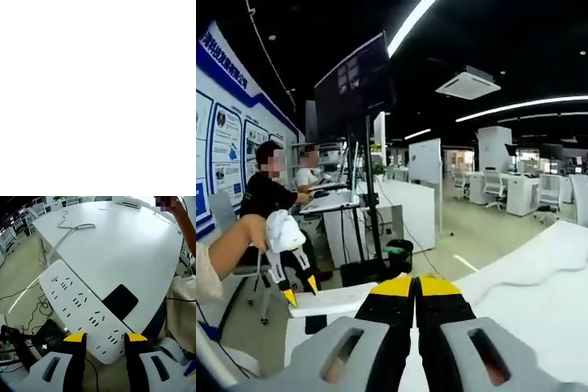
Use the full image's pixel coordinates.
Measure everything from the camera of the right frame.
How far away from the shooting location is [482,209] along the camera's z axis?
333.8cm

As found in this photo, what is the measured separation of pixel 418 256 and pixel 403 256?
407 mm

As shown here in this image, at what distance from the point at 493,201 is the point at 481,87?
8.004ft

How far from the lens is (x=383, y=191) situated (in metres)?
1.90

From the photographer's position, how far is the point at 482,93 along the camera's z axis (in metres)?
2.50

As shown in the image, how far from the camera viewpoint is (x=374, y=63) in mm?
538

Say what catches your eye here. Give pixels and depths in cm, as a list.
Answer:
- strip (336, 300): 31.6 cm

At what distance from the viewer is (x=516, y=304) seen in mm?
233

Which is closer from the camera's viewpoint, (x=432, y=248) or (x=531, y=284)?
(x=531, y=284)

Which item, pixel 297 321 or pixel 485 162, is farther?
pixel 485 162

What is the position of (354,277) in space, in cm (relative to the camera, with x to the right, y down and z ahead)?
(-36.0, 73.8, 143.7)

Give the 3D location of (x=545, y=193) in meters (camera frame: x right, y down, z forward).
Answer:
(2.652, -0.064, 2.108)

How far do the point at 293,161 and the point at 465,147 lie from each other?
512.7 centimetres

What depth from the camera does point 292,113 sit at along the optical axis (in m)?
3.64

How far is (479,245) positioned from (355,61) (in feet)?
7.21

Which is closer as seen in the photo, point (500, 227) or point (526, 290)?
point (526, 290)

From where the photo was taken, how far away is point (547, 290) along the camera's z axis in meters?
0.23

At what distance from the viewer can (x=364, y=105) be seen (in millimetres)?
632
